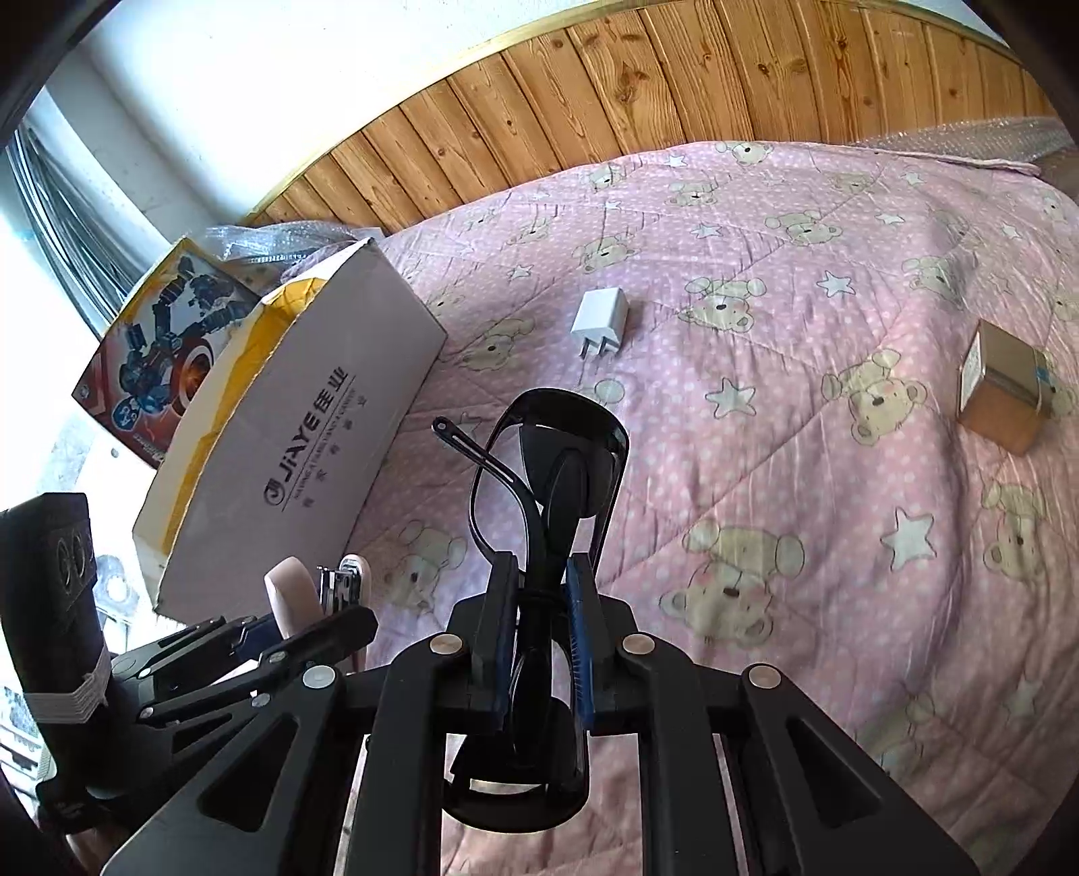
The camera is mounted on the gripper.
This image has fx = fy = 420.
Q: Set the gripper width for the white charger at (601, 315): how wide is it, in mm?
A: 34 mm wide.
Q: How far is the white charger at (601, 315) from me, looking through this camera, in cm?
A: Its depth is about 26.2 cm.
